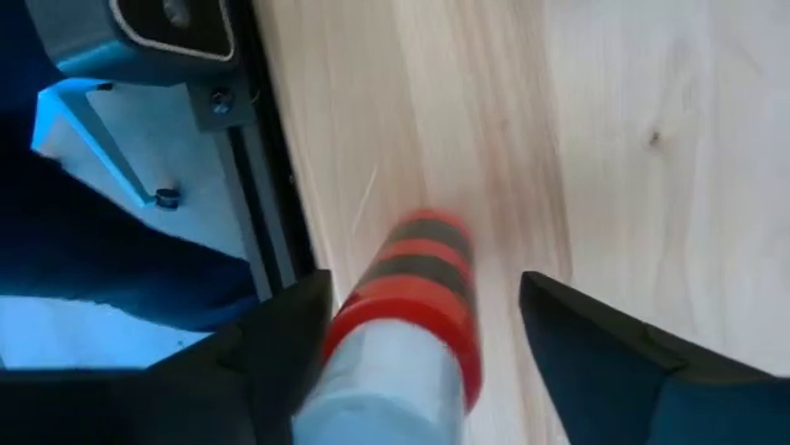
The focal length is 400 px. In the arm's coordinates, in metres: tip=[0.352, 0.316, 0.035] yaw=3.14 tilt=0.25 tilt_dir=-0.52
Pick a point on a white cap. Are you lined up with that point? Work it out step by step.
White cap: at (385, 401)
Where the gripper would land: (431, 287)
Gap right in the picture ≈ 0.001 m
Gap up in the picture ≈ 0.007 m (measured in the arm's xy plane; from this camera angle, the point appears below the landing spot)
Picture right, in the arm's axes = (cos(yaw), sin(yaw)) = (cos(3.14), sin(3.14)) = (-1.000, 0.002)
Picture up, in the arm's axes = (-sin(yaw), cos(yaw)) = (-0.002, -1.000)
Move = gap right × picture right + gap up × picture up = 0.001 × (-1.000, 0.002) + 0.007 × (-0.002, -1.000) = (-0.001, -0.007) m
New position = tip + move = (0.352, 0.316) + (-0.001, -0.007) = (0.351, 0.309) m
Length of the move = √((-0.001)² + (-0.007)²) = 0.007 m
Lined up (within 0.02 m)? 0.007 < 0.02, so yes
